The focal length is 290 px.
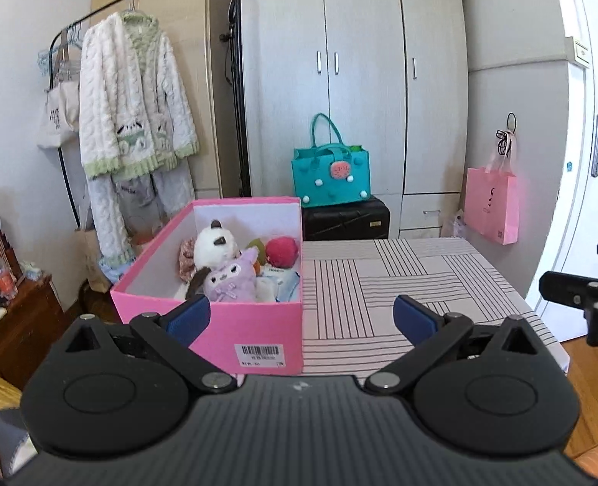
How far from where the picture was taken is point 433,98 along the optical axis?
1076mm

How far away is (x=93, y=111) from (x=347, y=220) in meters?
0.98

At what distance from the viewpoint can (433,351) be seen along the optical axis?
2.78 inches

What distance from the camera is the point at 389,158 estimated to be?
1205 millimetres

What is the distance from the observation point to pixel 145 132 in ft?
2.83

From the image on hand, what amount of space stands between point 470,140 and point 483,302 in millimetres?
1128

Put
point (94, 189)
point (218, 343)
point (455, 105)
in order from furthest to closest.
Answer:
point (455, 105), point (94, 189), point (218, 343)

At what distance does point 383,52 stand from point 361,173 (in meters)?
0.56

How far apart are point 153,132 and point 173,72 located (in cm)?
28.4

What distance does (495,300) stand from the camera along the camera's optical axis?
0.38 meters

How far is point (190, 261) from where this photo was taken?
43.0 centimetres

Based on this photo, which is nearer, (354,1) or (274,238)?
(274,238)

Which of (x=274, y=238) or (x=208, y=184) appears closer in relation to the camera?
(x=274, y=238)

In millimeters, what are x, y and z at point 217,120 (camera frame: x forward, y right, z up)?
(1224, -384, 573)

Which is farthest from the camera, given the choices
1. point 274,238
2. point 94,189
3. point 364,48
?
point 364,48

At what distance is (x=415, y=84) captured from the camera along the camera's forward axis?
3.445 feet

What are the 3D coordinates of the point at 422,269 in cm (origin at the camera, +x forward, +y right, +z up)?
(47.7, 22.0, -4.9)

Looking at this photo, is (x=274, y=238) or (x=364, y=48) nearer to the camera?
(x=274, y=238)

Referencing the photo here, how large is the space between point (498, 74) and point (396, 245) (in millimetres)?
985

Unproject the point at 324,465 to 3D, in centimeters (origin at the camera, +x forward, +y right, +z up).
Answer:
(3.6, 0.4, -3.7)

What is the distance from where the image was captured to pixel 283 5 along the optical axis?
87.5 cm

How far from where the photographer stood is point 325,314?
39.1cm

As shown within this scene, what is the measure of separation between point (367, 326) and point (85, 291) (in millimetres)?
1547
